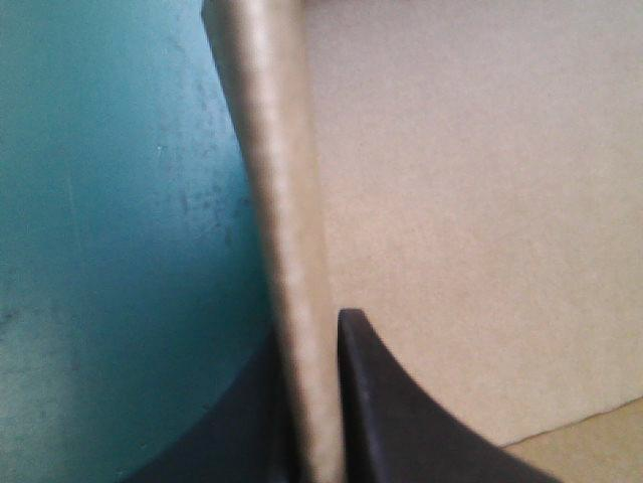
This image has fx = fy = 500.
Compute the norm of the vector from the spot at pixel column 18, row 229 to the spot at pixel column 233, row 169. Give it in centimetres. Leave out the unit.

9.8

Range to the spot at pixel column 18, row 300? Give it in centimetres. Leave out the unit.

22.0

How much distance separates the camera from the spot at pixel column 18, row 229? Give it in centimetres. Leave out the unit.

22.4

